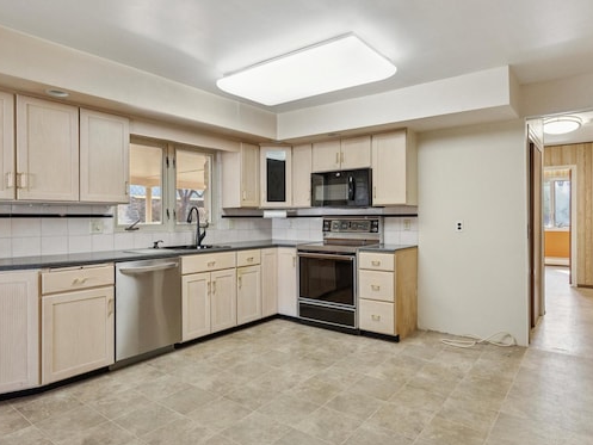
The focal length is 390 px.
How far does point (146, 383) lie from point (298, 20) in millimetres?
2587

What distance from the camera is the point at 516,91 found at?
325cm

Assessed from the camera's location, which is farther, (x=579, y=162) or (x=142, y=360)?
(x=579, y=162)

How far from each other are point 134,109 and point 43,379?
203 centimetres

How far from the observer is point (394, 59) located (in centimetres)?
286

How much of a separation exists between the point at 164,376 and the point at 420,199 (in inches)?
113

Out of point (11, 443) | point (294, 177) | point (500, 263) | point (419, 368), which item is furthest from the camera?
point (294, 177)

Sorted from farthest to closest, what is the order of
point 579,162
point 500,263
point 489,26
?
point 579,162
point 500,263
point 489,26

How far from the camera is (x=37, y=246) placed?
2999mm

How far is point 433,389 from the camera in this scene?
2688 millimetres

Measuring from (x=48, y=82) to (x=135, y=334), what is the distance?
191 centimetres

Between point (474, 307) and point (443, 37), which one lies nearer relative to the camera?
point (443, 37)

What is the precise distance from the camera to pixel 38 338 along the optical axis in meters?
2.56

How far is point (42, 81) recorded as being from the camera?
8.10 ft

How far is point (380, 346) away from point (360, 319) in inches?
14.2

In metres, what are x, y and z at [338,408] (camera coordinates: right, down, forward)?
(0.25, 1.14, 2.43)

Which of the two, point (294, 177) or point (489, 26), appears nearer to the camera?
point (489, 26)

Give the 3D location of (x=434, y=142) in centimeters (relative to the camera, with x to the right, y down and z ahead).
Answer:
(138, -80, 394)

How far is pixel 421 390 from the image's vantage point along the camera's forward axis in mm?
2669

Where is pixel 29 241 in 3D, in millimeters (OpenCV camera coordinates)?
(-2030, 145, 2956)

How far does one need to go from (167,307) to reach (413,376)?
79.9 inches

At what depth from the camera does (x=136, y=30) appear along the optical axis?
2368 millimetres

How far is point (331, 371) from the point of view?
2997mm
